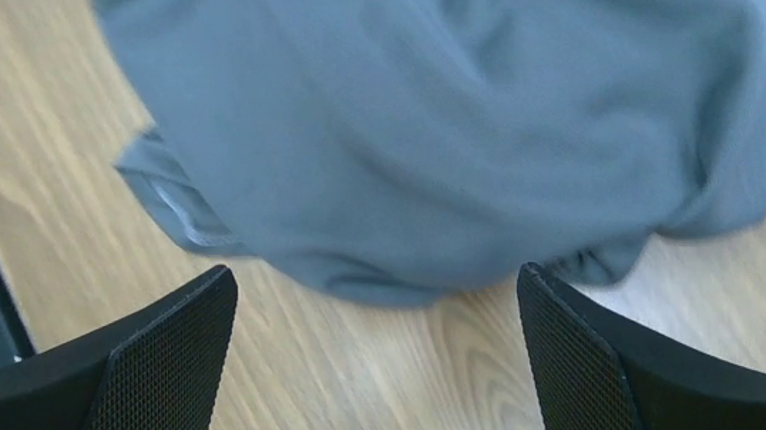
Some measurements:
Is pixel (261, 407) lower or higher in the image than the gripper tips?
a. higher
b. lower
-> b
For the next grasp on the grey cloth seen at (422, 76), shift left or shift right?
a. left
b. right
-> b
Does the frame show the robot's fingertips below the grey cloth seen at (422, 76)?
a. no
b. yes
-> b
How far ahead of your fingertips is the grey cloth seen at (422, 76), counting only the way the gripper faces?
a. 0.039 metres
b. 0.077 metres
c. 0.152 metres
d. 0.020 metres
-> b
